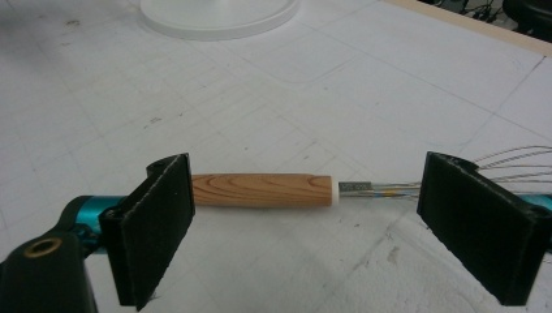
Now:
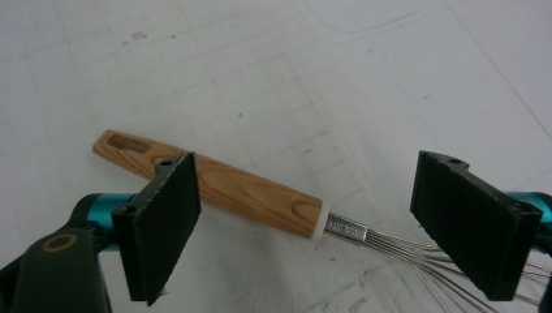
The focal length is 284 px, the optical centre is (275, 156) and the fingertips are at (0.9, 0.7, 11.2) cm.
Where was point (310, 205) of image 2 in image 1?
[322, 177]
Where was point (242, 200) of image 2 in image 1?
[269, 188]
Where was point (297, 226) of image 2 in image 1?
[318, 193]
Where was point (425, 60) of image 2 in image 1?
[365, 84]
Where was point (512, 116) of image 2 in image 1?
[442, 99]
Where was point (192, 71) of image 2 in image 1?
[200, 130]
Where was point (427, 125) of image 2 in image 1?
[387, 120]
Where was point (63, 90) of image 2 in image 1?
[103, 167]
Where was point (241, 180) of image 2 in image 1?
[263, 176]
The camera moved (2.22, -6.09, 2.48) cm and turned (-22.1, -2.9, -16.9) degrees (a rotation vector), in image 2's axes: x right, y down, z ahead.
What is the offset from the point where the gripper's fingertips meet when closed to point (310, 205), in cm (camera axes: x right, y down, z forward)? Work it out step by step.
Same point in image 1: (322, 177)
Lens distortion: small
Without the rotation = (322, 177) rotated by (22.1, 2.9, 16.9) degrees = (347, 82)
Disparity in y = 82 - 205 = -123 px
Pixels from centre = 82 - 156 = -74 px
Depth = (focal length × move down - pixels from centre × move ahead) / disparity = (284 × (-6.09) - (-74) × 2.48) / (-123) = (-1729.56 - (-183.52)) / (-123) = -1546.04 / (-123) = 12.6 cm
Right of the camera = (x - centre x) × depth / focal length = (310 - 275) × 12.6 / 284 = 1.6 cm
Down from the camera = (y - centre y) × depth / focal length = (205 - 156) × 12.6 / 284 = 2.2 cm
Offset = (right, down, depth) - fingertips = (1.6, 2.2, 12.6) - (0.9, 0.7, 11.2) = (0.7, 1.5, 1.4) cm
If I closed now, would that point be between the fingertips? no
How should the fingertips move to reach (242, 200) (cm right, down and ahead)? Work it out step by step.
Same point in image 1: (269, 188)
Lens distortion: small
Without the rotation = (269, 188) rotated by (22.1, 2.9, 16.9) degrees = (291, 77)
Disparity in y = 77 - 200 = -123 px
Pixels from centre = 77 - 156 = -79 px
Depth = (focal length × move down - pixels from centre × move ahead) / disparity = (284 × (-6.09) - (-79) × 2.48) / (-123) = (-1729.56 - (-195.92)) / (-123) = -1533.64 / (-123) = 12.5 cm
Right of the camera = (x - centre x) × depth / focal length = (242 - 275) × 12.5 / 284 = -1.5 cm
Down from the camera = (y - centre y) × depth / focal length = (200 - 156) × 12.5 / 284 = 1.9 cm
Offset = (right, down, depth) - fingertips = (-1.5, 1.9, 12.5) - (0.9, 0.7, 11.2) = (-2.4, 1.2, 1.3) cm
If I closed now, would that point be between the fingertips? maybe
